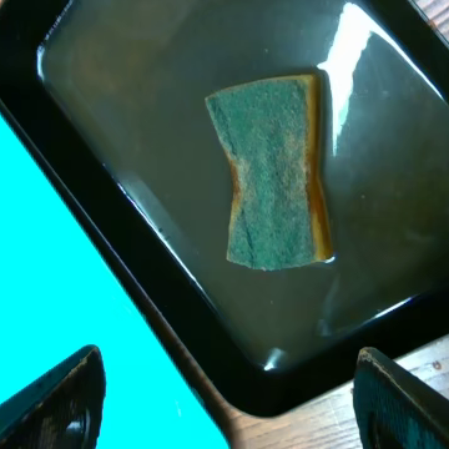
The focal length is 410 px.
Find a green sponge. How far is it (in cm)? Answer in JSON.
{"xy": [271, 168], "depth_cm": 20.0}
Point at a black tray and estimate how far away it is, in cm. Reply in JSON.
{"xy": [430, 225], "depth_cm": 19.9}
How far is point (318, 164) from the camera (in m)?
0.210
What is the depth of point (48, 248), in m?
0.302
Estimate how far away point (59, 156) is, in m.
0.240
